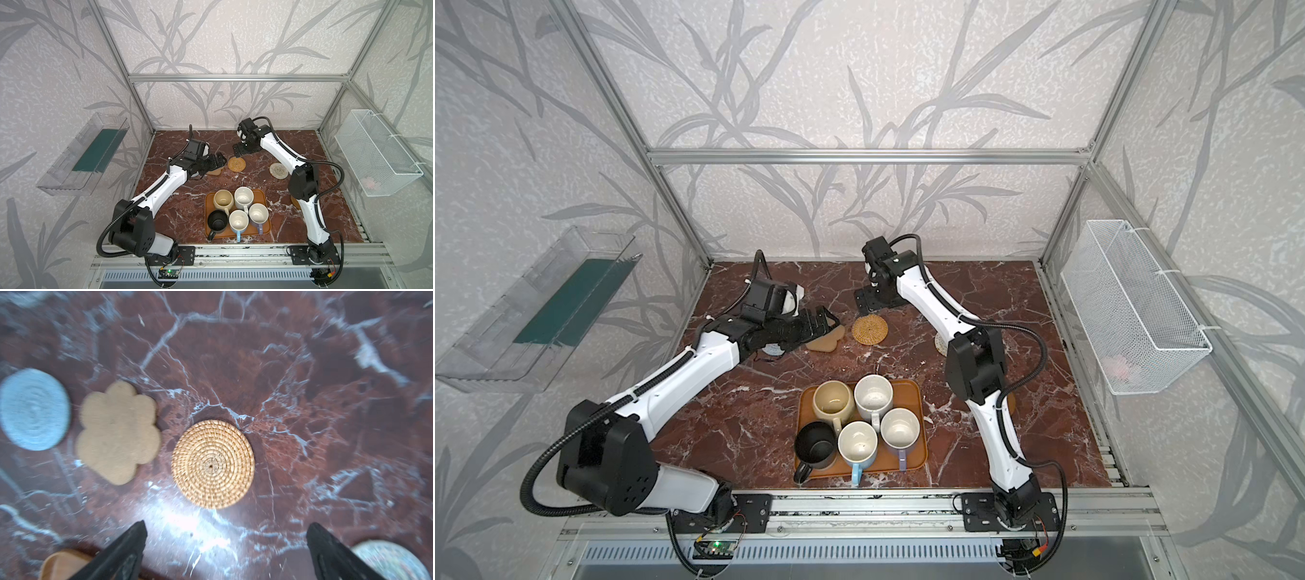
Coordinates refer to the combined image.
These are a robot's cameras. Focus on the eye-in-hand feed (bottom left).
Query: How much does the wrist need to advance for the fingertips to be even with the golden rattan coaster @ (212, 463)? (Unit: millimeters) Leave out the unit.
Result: 110
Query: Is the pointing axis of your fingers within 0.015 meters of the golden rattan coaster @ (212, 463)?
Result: no
